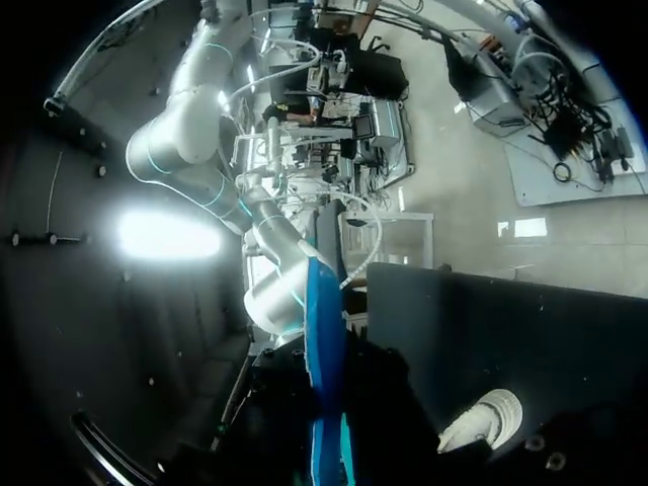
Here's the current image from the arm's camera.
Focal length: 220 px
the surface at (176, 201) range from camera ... 250cm
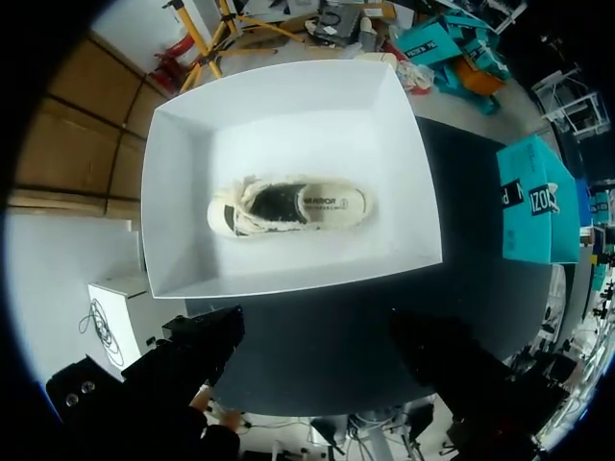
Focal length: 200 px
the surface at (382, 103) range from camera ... 28cm
